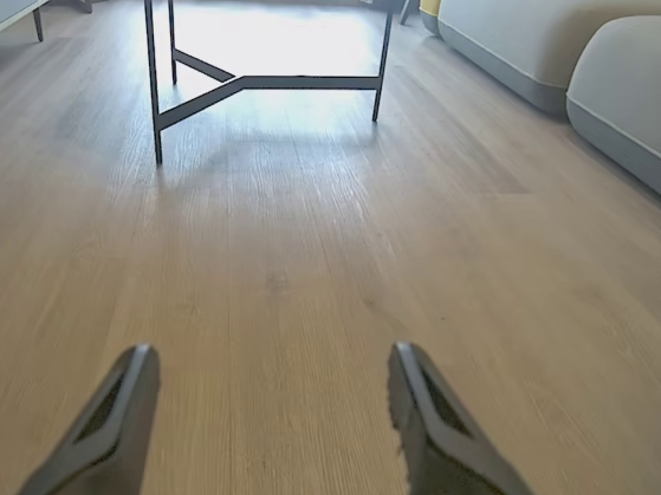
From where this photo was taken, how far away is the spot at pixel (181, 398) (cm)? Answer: around 76.8 centimeters
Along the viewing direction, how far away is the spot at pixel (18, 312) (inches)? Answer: around 35.2 inches
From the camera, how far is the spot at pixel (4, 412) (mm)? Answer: around 719 millimeters
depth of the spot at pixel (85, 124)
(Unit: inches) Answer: around 63.4 inches
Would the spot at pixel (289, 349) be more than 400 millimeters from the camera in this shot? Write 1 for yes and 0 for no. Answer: 1
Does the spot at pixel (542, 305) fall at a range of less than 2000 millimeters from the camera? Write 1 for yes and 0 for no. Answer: 1
